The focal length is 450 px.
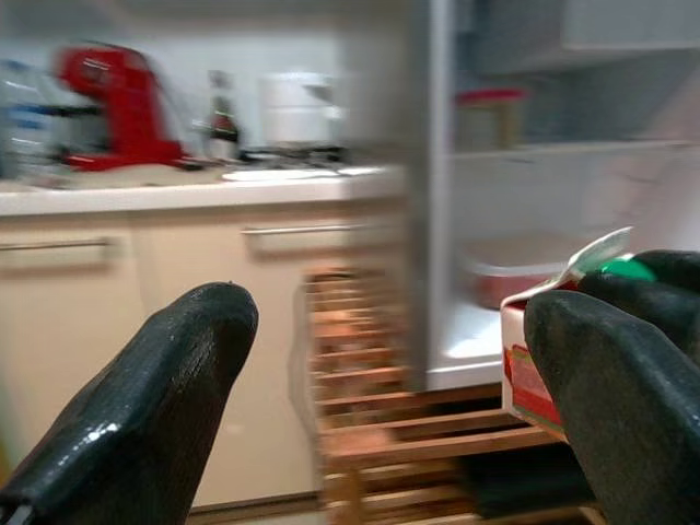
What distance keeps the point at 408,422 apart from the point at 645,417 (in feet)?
1.182

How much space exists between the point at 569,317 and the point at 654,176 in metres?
0.614

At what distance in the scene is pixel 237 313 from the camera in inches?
3.51

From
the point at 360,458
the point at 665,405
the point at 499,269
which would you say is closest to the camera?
the point at 665,405

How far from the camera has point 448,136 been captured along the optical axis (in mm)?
360

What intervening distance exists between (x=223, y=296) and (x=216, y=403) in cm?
2.1

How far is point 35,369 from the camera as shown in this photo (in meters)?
0.835

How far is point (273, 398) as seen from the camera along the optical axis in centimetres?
90.5

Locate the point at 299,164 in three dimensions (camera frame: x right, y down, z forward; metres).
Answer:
(-0.111, -0.198, 0.879)

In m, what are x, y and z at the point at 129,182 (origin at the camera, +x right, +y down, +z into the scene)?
(-0.410, -0.151, 0.804)

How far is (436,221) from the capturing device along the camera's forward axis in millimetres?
379

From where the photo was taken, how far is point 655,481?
0.063 m

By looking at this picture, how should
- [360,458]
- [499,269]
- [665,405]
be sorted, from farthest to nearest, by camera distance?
1. [499,269]
2. [360,458]
3. [665,405]

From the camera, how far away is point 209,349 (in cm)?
7.6

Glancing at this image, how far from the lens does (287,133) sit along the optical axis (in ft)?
3.503

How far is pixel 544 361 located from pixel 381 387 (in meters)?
0.389

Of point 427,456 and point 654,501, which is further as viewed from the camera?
point 427,456

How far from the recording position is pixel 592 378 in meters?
0.078

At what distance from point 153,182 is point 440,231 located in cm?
60.5

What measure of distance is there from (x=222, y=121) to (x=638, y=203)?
37.49 inches

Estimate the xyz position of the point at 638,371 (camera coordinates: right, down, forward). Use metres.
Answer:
(0.042, 0.016, 0.067)
